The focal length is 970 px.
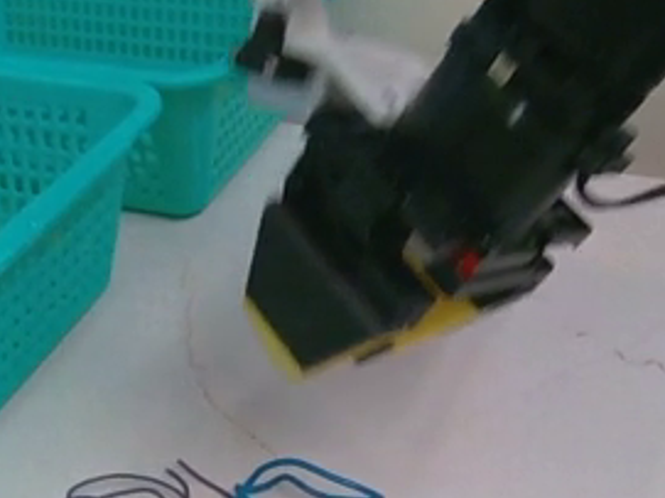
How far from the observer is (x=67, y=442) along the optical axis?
42.2 centimetres

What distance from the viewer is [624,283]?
20.79 inches

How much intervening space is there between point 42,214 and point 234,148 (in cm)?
22.6

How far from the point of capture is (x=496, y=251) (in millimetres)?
303

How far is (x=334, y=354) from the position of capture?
312 mm

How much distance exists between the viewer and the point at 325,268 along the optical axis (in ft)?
1.011

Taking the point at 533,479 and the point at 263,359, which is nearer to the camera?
the point at 533,479

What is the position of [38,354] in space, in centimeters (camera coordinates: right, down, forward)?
(-14.2, 5.1, 45.7)

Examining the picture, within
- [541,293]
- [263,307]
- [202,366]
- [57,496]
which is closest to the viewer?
[263,307]

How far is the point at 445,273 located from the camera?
0.297m

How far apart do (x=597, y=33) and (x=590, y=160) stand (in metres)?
0.042

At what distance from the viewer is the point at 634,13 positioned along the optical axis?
0.257 metres

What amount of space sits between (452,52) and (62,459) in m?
0.245

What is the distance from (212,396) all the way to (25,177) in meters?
0.174

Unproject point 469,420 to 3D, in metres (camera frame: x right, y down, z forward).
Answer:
(0.062, 0.078, 0.435)

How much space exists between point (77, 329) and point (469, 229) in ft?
0.878

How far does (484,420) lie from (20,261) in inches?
8.47

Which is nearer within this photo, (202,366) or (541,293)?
(202,366)

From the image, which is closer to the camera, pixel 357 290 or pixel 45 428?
pixel 357 290

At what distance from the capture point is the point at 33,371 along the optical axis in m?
0.464

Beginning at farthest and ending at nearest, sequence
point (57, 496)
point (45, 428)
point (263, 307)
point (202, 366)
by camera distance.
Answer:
point (202, 366)
point (45, 428)
point (57, 496)
point (263, 307)

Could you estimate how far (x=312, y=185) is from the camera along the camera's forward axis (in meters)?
0.312

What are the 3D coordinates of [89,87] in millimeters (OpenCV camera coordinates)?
(-124, -81, 497)
